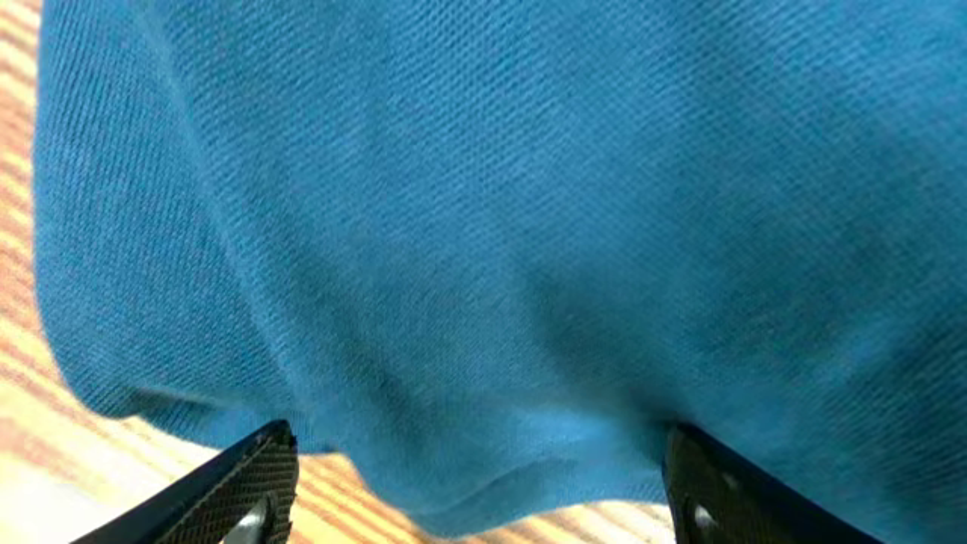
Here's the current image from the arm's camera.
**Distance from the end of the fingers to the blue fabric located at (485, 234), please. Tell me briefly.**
Right now, the blue fabric located at (485, 234) is 4 centimeters from the gripper tips.

